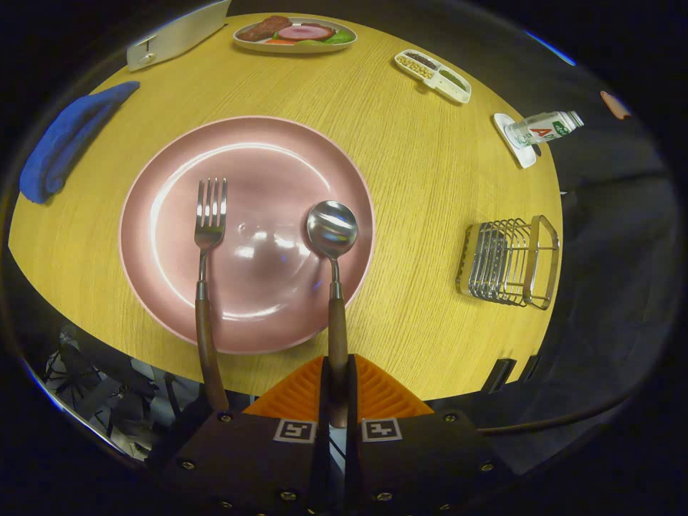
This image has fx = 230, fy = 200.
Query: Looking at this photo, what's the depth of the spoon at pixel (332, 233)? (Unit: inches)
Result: I'd estimate 7.5 inches.
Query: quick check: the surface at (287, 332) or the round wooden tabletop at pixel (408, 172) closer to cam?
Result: The surface at (287, 332), I think.
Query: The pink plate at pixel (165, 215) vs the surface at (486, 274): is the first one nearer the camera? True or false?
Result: True
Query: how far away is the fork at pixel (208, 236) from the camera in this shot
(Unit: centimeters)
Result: I'd estimate 16.3 centimeters.
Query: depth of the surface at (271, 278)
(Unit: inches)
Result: The surface at (271, 278) sits about 7.3 inches away.
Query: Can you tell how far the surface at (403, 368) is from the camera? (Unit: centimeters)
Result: That's 24.2 centimeters.
